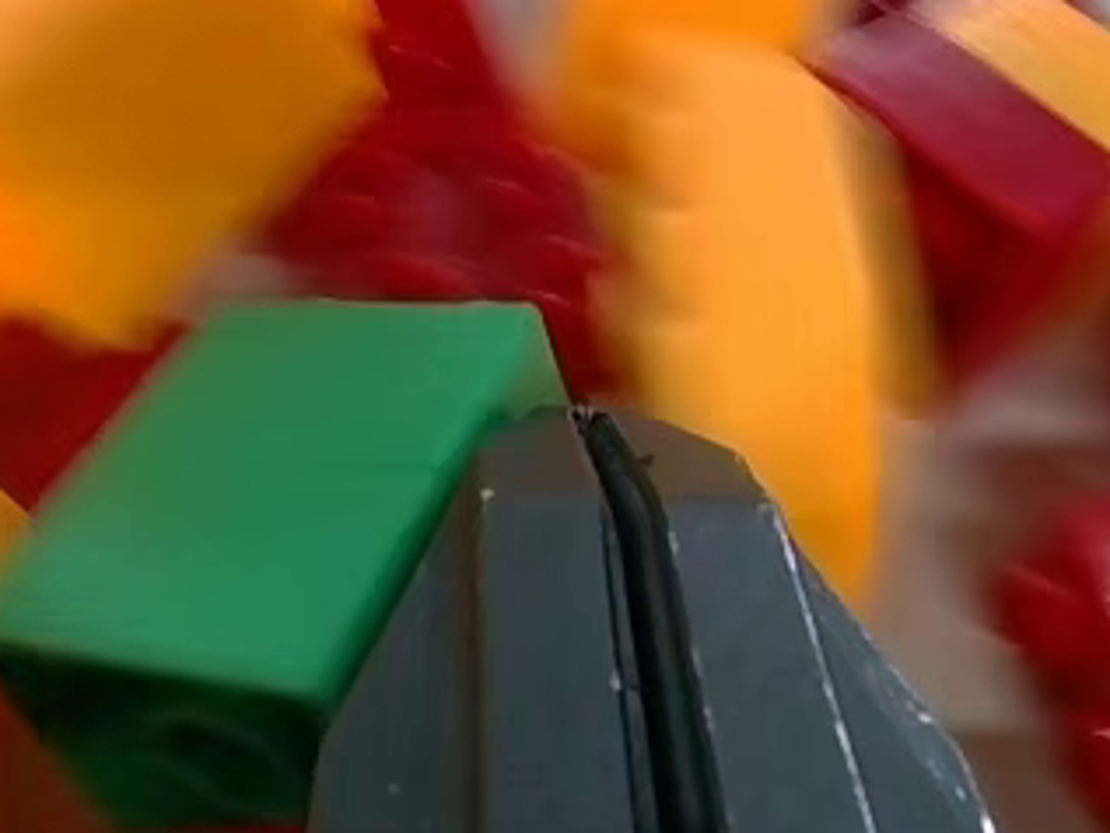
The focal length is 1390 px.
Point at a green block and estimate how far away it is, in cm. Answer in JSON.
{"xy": [187, 610], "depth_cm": 8.5}
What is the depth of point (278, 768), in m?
0.08
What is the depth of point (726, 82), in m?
0.15
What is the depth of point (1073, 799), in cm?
12.7
